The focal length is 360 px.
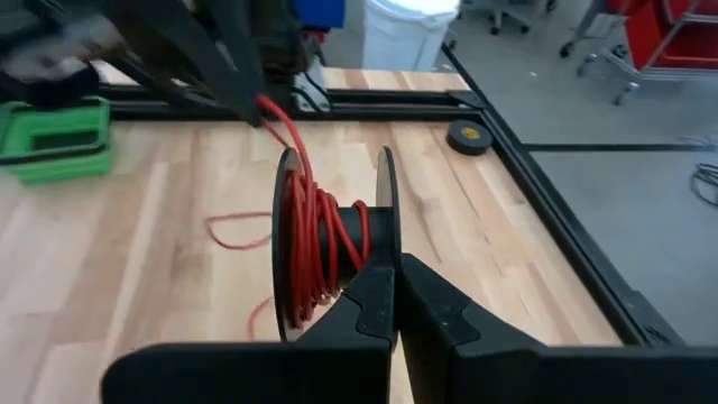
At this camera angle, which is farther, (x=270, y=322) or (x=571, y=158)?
(x=571, y=158)

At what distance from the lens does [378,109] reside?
25.12 inches

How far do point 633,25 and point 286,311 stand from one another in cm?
338.6

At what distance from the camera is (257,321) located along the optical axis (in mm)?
368

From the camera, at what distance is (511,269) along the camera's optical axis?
1.507ft

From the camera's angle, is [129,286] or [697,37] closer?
[129,286]

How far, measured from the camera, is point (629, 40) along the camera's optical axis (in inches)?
100.89

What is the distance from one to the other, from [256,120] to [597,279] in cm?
45.7

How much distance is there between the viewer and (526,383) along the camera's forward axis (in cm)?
4.0

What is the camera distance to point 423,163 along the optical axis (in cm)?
58.1

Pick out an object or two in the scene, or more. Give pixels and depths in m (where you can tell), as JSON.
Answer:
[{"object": "black reel", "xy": [381, 230], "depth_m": 0.120}, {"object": "red wire", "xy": [300, 242]}]

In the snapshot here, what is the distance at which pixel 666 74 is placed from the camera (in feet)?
8.097

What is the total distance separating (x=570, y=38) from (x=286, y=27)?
3.684 meters

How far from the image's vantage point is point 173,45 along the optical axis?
6.36 inches

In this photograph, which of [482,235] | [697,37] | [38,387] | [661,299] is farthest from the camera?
[697,37]

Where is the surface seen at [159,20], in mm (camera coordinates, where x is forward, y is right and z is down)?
(157, -88, -80)

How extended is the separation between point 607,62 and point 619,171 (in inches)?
54.14

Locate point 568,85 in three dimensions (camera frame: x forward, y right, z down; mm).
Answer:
(2686, 1548, -880)
